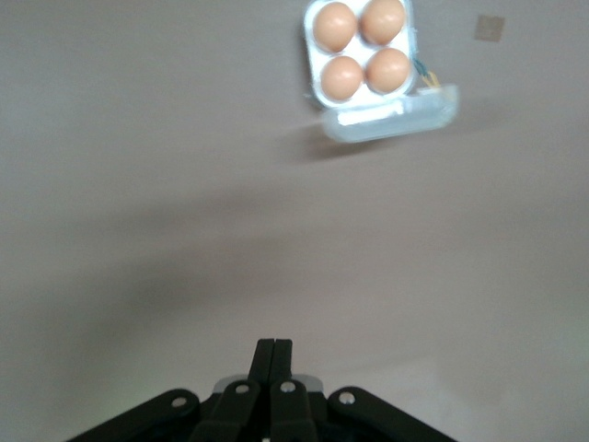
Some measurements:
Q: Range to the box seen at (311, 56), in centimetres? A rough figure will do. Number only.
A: 34
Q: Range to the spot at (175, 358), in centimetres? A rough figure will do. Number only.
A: 47
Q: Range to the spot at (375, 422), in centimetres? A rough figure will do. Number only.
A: 10
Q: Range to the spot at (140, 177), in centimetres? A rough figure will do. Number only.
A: 39
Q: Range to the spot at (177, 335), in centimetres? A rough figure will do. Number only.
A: 46
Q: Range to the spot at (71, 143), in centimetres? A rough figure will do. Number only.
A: 38
